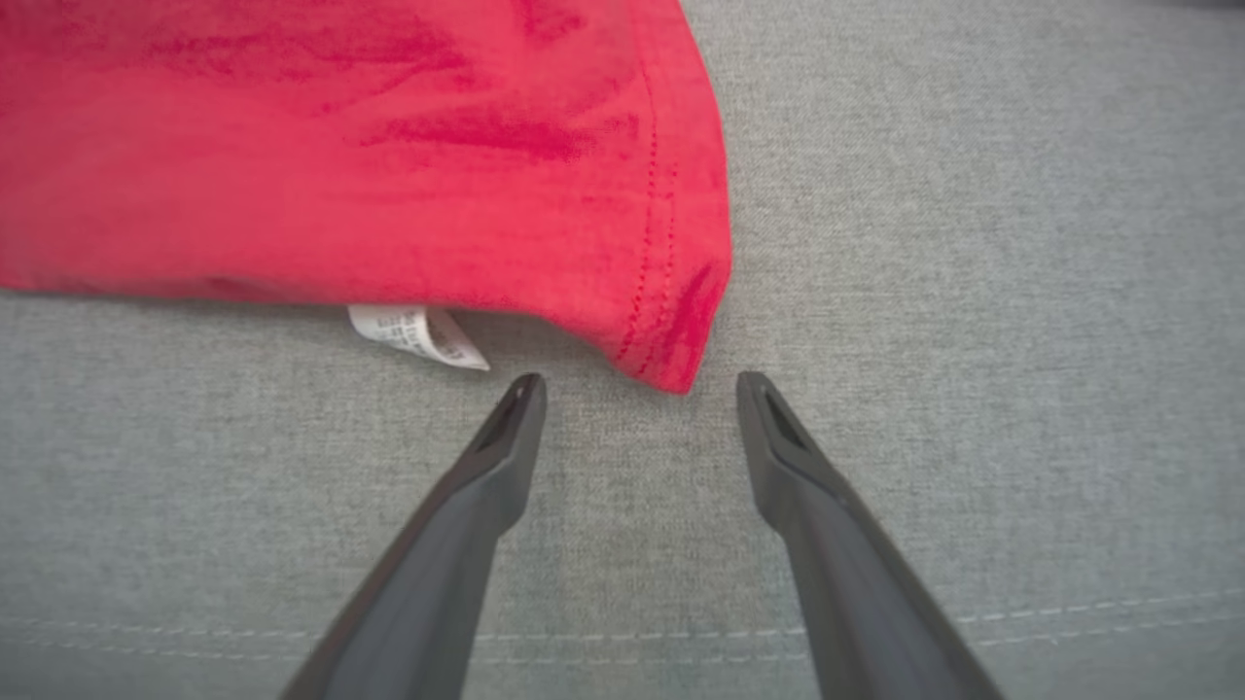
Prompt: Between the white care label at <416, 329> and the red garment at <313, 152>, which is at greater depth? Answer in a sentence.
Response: For the white care label at <416, 329> versus the red garment at <313, 152>, the deeper object is the red garment.

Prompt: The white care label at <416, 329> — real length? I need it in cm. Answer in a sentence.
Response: From one end to the other, the white care label at <416, 329> is roughly 3 centimeters.

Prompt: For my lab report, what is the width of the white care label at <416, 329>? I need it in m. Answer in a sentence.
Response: Side to side, the width of the white care label at <416, 329> is about 0.01 meters.

